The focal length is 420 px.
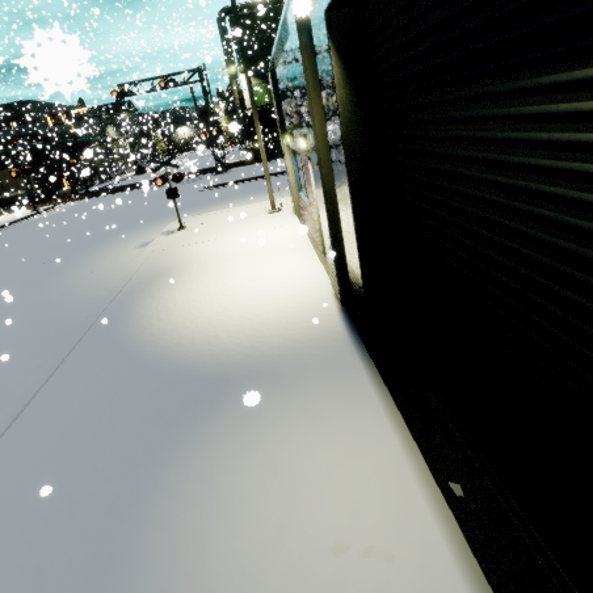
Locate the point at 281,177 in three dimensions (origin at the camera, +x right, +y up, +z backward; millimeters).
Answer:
(-1097, 8128, -27825)

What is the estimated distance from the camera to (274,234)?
42.3 ft

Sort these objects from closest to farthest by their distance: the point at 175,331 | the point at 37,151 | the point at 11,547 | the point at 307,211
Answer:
the point at 11,547 → the point at 175,331 → the point at 307,211 → the point at 37,151

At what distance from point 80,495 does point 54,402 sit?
2.22 m

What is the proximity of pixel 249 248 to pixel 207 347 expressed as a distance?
215 inches

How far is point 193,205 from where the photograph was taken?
923 inches

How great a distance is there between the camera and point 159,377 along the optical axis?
629 centimetres

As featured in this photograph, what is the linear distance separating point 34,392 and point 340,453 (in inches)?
192

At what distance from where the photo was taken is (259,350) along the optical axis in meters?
6.49

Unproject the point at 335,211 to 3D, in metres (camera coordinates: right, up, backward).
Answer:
(0.61, 1.40, -6.77)

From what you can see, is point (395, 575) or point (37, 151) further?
point (37, 151)

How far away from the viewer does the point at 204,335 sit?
24.0 feet

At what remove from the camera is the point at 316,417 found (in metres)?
4.92

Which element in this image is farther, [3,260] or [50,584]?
[3,260]

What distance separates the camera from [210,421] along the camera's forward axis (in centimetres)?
516

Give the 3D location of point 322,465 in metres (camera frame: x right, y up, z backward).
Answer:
(0.23, -1.60, -4.27)

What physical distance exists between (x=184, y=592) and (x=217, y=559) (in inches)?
12.3

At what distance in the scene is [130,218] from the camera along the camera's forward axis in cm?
2318

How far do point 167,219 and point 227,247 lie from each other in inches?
374

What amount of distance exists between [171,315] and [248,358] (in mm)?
2774

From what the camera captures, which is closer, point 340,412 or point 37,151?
point 340,412

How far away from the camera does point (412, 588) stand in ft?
10.4

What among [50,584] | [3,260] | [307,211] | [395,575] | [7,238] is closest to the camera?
[395,575]
